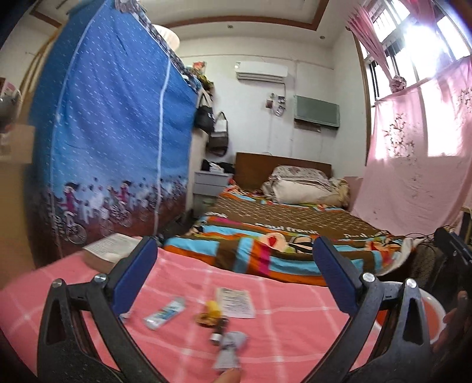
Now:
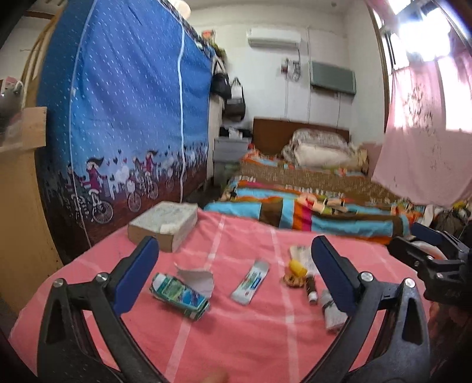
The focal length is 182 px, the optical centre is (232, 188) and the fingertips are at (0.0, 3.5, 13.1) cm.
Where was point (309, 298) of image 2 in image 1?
[211, 338]
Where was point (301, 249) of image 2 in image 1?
[228, 291]
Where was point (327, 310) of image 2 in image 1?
[221, 353]
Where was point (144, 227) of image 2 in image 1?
[93, 253]
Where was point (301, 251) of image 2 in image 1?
[226, 293]
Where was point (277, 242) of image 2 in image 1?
[207, 282]
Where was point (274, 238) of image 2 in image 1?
[207, 278]
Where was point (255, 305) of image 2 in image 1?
[161, 333]
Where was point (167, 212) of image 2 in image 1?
[116, 242]
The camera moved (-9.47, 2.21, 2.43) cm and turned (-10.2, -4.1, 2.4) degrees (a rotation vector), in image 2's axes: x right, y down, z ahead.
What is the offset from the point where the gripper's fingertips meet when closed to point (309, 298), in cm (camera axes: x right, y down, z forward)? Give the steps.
Same point in image 1: (211, 338)
Lens distortion: too large to triangulate
Depth ≈ 16.9 cm
Right of the camera ≈ 9.0 cm
Down from the camera ≈ 12.9 cm
From the fingertips = (right, down, depth) - fingertips = (9.0, 12.9, 16.9) - (0.0, 3.5, 13.1) = (9.0, 9.4, 3.8) cm
Between the fingers? no
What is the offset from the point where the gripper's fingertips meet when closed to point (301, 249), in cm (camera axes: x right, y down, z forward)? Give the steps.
Same point in image 1: (228, 291)
Lens distortion: too large to triangulate
Depth ≈ 26.5 cm
Right of the camera ≈ 11.2 cm
Down from the camera ≈ 9.9 cm
From the fingertips = (right, down, depth) - fingertips = (11.2, 9.9, 26.5) - (0.0, 3.5, 13.1) = (11.2, 6.4, 13.4) cm
Between the fingers? no
